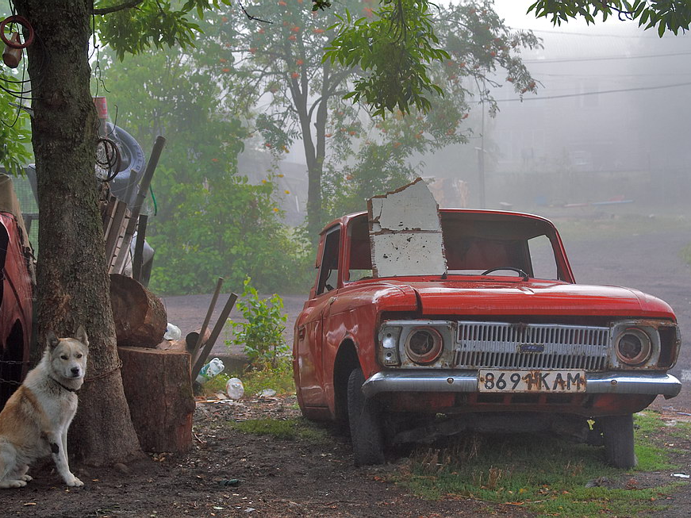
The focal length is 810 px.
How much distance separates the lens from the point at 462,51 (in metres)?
22.7

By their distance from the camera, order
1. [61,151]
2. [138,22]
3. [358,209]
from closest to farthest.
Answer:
[61,151] < [138,22] < [358,209]

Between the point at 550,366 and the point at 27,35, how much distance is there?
3737mm

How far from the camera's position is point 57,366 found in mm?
4454

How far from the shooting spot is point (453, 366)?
4.57m

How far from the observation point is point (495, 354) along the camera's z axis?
462 centimetres

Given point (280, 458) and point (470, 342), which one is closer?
point (470, 342)

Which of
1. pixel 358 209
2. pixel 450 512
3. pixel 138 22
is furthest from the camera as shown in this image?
pixel 358 209

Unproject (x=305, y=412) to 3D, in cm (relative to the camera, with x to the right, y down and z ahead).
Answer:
(-33, 125, 662)

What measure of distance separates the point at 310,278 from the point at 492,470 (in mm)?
17976

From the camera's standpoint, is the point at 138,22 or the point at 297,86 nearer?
the point at 138,22

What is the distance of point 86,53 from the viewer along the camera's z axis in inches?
203

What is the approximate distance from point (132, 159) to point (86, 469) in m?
5.26

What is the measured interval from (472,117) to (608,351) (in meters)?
55.8

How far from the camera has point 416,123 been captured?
884 inches

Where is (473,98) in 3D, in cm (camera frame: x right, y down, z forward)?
(970, -1217, 6145)

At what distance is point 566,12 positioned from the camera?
21.0ft

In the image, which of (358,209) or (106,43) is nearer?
(106,43)

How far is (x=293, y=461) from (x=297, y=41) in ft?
63.5

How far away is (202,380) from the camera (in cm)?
884

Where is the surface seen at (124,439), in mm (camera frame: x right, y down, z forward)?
(-1368, 1118, 5011)

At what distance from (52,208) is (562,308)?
10.2ft

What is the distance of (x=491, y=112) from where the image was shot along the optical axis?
22853mm
